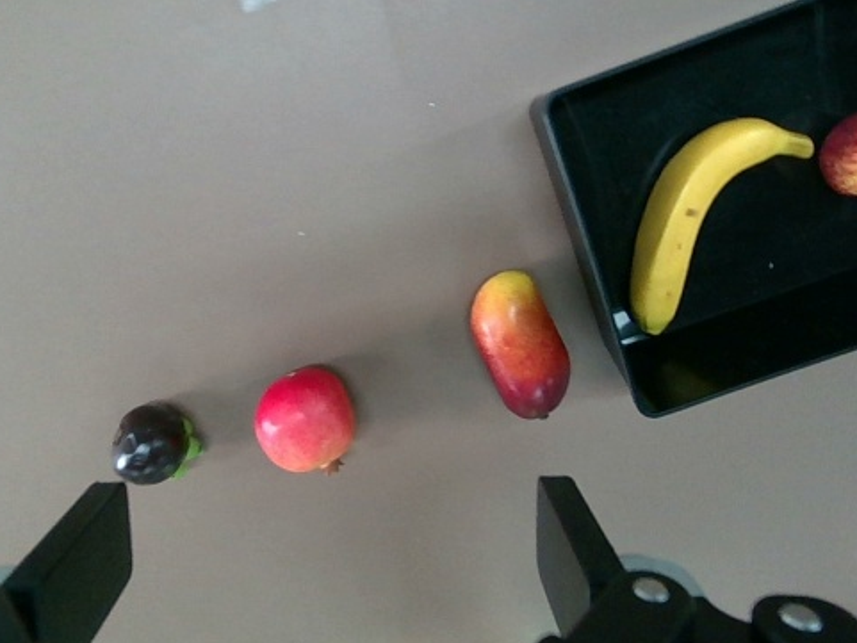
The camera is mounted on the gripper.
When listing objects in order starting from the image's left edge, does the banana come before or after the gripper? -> after
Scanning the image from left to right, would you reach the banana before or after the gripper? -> after
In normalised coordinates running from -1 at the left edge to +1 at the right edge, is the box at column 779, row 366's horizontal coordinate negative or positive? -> positive
